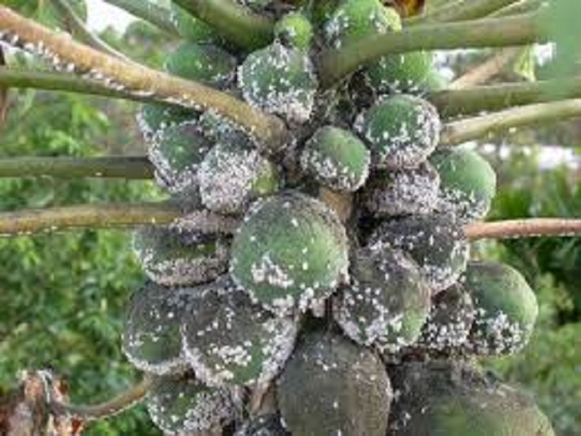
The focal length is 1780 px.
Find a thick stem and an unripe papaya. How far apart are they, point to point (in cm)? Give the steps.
Thick stem: at (432, 41), depth ≈ 163.6 cm
Unripe papaya: at (290, 253), depth ≈ 171.7 cm
Difference across the image ≈ 23.5 cm
Depth difference = 171.7 - 163.6 = 8.1 cm
Total distance = sqrt(difference across the image^2 + depth difference^2) = sqrt(23.5^2 + 8.1^2) = 24.9 cm
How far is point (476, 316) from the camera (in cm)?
184.2
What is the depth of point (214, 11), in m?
1.793
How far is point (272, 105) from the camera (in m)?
1.811
